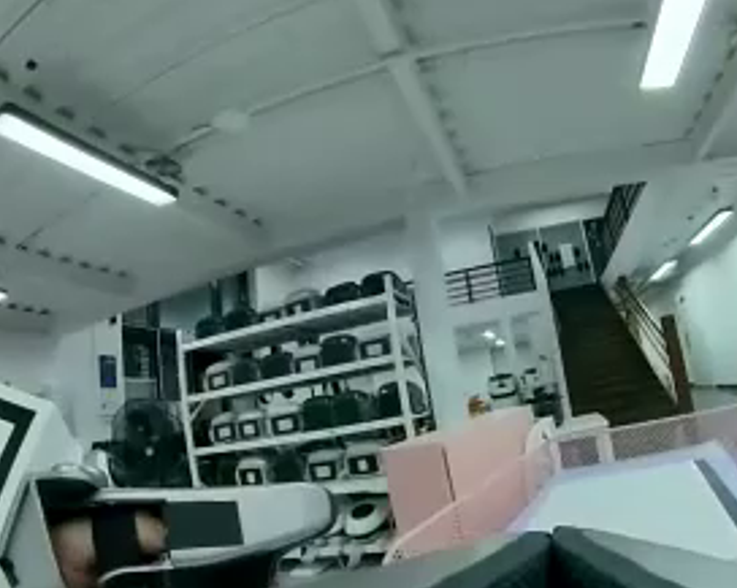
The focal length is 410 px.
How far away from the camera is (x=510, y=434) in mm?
408

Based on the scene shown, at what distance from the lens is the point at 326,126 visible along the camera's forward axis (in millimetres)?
2716

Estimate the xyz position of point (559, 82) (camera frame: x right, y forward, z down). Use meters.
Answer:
(1.072, 2.230, -1.362)

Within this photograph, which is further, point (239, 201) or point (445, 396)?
point (239, 201)

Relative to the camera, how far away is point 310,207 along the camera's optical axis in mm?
3791

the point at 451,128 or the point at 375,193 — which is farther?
the point at 375,193

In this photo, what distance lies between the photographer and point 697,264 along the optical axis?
418.9 cm

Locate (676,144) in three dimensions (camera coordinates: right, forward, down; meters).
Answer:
(2.387, 2.622, -1.335)

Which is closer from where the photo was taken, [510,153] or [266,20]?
[266,20]

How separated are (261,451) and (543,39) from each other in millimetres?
3528

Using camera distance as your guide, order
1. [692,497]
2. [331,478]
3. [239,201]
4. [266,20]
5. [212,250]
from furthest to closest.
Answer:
1. [212,250]
2. [239,201]
3. [331,478]
4. [266,20]
5. [692,497]

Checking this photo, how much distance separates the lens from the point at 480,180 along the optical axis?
3282 mm

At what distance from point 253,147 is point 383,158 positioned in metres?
0.904

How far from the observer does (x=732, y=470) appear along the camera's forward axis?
212 mm

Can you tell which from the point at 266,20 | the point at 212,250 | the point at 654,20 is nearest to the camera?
the point at 654,20

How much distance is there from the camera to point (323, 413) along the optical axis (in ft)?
10.363

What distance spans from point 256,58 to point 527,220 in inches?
175.60

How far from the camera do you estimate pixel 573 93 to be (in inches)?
90.87

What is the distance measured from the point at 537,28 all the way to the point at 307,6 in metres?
1.117

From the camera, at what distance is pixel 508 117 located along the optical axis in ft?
8.578

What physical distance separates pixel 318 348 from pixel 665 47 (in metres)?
3.039

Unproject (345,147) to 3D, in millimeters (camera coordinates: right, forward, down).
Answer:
(-195, 2964, -1012)

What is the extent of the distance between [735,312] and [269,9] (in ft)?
17.221
